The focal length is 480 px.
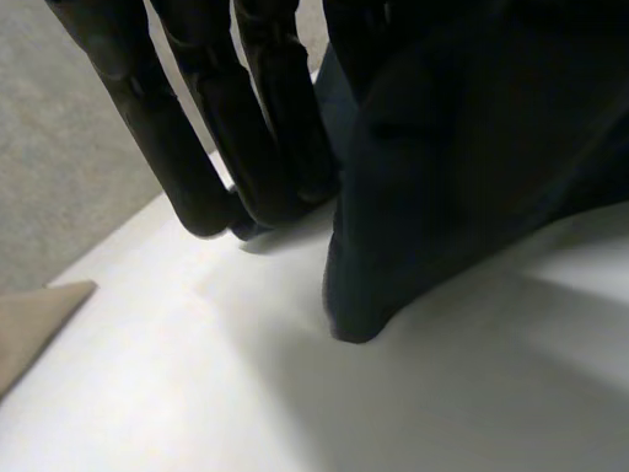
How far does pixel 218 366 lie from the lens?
20.1 cm

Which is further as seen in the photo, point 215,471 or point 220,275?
point 220,275

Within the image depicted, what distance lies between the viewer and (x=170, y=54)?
588mm

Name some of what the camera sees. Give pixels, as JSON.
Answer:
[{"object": "dark cloth", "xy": [496, 132]}]

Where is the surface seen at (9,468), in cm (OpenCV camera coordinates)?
(-14.5, 11.1, 23.5)

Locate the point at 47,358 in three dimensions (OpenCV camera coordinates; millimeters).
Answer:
(-179, 82, 330)

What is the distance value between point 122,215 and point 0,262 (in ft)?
0.447

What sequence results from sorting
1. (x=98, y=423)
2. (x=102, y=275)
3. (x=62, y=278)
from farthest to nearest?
1. (x=62, y=278)
2. (x=102, y=275)
3. (x=98, y=423)

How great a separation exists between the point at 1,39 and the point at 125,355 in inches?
17.26

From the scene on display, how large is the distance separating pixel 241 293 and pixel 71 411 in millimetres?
104

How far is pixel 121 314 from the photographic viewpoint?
31.7 centimetres

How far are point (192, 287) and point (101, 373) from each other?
6.5cm

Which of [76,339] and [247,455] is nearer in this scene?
[247,455]

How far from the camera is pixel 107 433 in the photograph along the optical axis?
209mm

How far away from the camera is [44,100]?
544 mm

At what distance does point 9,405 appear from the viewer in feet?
0.991

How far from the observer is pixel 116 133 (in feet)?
1.906

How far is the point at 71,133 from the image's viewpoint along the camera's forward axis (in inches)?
22.08
